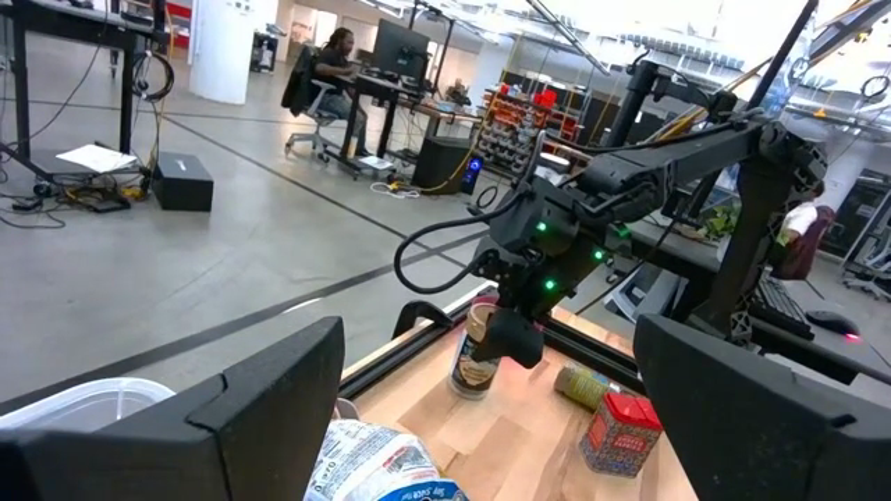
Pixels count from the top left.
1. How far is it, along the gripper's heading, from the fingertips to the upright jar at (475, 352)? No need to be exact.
37 centimetres
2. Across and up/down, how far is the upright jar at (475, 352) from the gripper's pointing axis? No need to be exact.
2 centimetres right, 24 centimetres down
